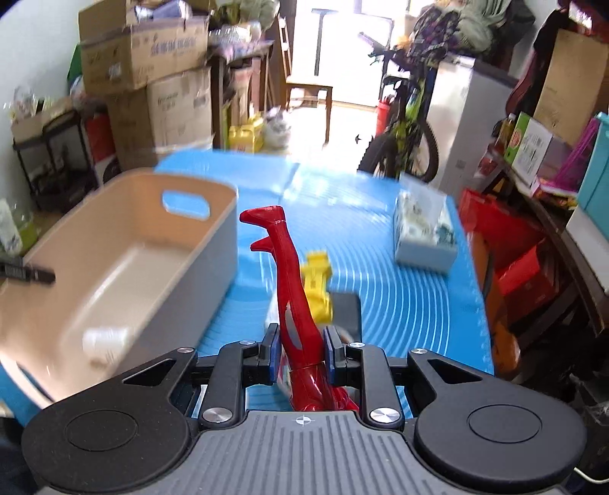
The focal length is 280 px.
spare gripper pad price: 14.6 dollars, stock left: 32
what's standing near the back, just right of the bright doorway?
that's a bicycle.
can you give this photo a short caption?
gripper holding a shiny red object in a cluttered room
What distance is the spot at (x=332, y=31) from the camera at?
85.2 inches
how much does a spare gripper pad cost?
14.6 dollars
which one closer to camera, the spot at (x=467, y=117) or the spot at (x=231, y=122)?
the spot at (x=467, y=117)
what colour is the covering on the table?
the table covering is bright blue.
Of the two, the spot at (x=223, y=392) and the spot seen at (x=400, y=304), which is closest to the camera?
the spot at (x=223, y=392)
